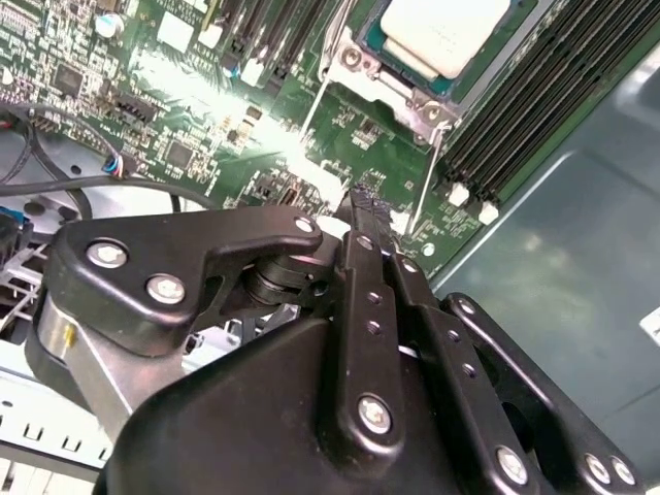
- camera to the spot at pixel [177, 50] longer than camera to the spot at pixel [488, 390]?
- yes
- How much distance lies between the spot at pixel [166, 78] and the spot at pixel [292, 239], point to point?
- approx 13.2 cm
- Tell me the distance between the camera and the spot at pixel [417, 390].
- 8.3 cm, roughly.
- Say whether the spot at pixel [124, 252] sits closer to the lens than the spot at pixel [292, 239] does.
- yes
- How far is the spot at pixel [124, 252] to the spot at pixel [488, 390]?
- approx 7.4 cm
